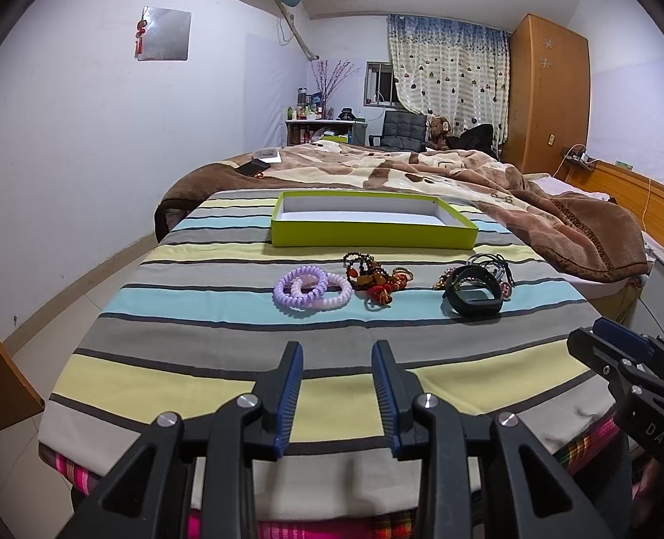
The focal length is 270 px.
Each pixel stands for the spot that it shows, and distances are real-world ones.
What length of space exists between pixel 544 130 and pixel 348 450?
231.5cm

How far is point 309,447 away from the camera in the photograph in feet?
0.405

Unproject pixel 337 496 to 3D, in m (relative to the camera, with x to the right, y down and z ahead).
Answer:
(0.002, 0.110, 0.099)

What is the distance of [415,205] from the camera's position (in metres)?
0.464

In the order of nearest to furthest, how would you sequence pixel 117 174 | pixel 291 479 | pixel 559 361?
1. pixel 291 479
2. pixel 559 361
3. pixel 117 174

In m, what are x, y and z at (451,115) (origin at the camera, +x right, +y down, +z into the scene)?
(1.186, -1.560, 2.239)

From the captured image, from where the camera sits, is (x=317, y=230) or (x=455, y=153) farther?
(x=455, y=153)

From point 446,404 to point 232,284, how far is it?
9.03 inches

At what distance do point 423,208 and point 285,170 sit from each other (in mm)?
677

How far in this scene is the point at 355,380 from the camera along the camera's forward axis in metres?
0.163

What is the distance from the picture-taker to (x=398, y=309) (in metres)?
0.233

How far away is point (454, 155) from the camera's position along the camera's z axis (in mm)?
1412

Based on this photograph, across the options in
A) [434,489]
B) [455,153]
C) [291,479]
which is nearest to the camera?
[434,489]

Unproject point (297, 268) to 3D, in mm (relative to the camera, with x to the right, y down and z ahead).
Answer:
(-33, -1, 263)

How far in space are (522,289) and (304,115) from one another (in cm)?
283.5

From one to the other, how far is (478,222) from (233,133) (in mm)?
2006

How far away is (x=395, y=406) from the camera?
0.247 feet

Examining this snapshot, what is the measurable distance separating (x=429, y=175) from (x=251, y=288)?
1.125 m

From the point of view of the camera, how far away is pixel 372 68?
7.665ft

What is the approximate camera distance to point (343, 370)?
17.2 centimetres

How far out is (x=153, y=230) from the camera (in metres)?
1.403

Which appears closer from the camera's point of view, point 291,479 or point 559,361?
point 291,479
